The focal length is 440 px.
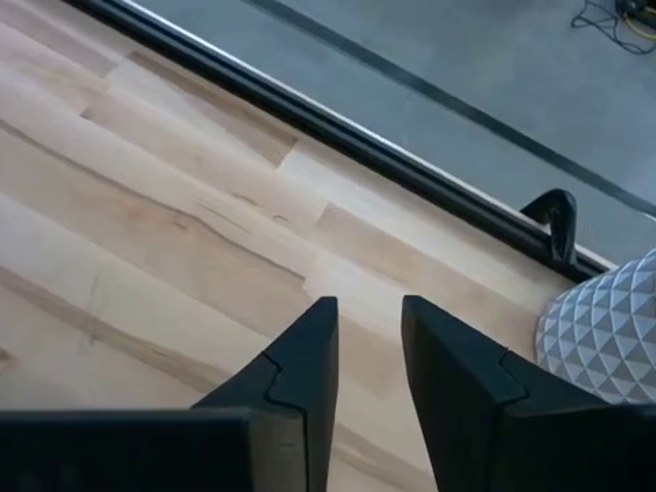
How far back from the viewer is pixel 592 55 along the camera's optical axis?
6.807 feet

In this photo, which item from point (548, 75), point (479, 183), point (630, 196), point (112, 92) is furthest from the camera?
point (548, 75)

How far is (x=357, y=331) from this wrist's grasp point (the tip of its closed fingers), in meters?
0.249

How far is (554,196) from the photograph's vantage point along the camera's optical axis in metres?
0.421

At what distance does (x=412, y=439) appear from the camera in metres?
0.328

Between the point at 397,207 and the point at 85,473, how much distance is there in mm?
388

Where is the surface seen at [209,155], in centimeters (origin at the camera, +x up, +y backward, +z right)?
(7.9, -38.8, -10.2)

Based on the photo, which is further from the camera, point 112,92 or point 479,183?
point 479,183

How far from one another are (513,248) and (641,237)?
1.605 m

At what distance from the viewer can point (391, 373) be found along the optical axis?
0.345 metres

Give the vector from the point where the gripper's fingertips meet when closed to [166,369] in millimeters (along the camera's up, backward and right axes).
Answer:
(-67, -201, -125)

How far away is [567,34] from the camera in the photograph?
6.885ft

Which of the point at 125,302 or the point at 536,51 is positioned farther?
the point at 536,51

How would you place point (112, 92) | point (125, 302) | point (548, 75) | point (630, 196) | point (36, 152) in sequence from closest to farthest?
point (125, 302) → point (36, 152) → point (112, 92) → point (630, 196) → point (548, 75)

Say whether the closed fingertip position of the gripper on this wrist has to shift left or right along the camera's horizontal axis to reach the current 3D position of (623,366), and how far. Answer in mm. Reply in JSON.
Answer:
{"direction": "right", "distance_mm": 186}

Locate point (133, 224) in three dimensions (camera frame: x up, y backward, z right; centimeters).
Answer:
(1.6, -34.7, -15.1)

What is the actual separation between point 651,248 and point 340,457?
1808 mm

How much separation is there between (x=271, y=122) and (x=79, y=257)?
199mm

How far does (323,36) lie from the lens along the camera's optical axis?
1.740m

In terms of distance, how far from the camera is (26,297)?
0.308 meters

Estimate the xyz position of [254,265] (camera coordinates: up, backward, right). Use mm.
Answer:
(-16, -355, -58)

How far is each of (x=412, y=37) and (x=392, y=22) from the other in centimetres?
10.5

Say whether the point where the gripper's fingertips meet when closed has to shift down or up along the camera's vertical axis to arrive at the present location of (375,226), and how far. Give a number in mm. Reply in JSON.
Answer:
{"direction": "up", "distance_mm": 36}

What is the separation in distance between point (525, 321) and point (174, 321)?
0.295 m

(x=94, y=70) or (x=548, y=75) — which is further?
(x=548, y=75)

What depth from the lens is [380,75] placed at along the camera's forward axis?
171.8 centimetres

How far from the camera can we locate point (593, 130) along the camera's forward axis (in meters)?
1.856
